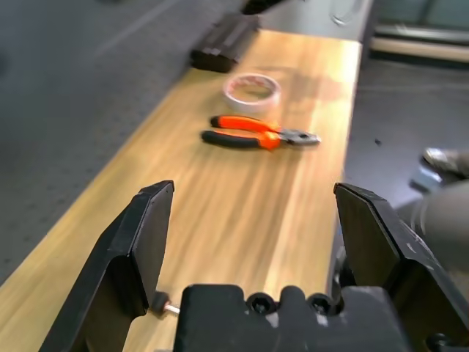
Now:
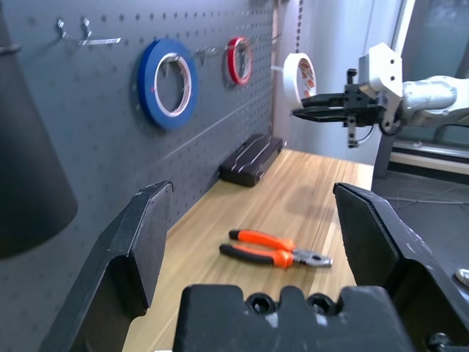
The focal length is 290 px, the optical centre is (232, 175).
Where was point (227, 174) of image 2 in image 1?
[201, 61]
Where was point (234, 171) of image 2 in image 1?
[210, 57]
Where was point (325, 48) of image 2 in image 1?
out of view
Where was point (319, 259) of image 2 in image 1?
[307, 136]
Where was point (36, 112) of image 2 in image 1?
out of view
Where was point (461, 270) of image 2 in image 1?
[428, 150]
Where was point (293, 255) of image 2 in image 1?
[279, 136]
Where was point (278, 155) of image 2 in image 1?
[255, 35]
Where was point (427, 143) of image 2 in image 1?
[411, 25]
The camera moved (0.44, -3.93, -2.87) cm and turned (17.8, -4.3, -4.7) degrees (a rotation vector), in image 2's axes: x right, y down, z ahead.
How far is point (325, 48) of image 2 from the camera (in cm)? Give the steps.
In image 1: out of view, so can't triangulate
Depth ≈ 92.4 cm
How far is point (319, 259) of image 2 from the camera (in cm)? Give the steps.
In image 1: (307, 136)
Lens distortion: small
Without the rotation = (307, 136) rotated by (-17.8, 4.3, 4.7) degrees = (331, 234)
Shift in y = 234 - 259 = -25 px
Pixels from centre = 234 - 175 = 59 px
Depth = (focal length × move down - pixels from centre × move ahead) / shift = (290 × (-3.93) - 59 × (-2.87)) / (-25) = (-1139.7 - (-169.33)) / (-25) = -970.37 / (-25) = 38.8 cm
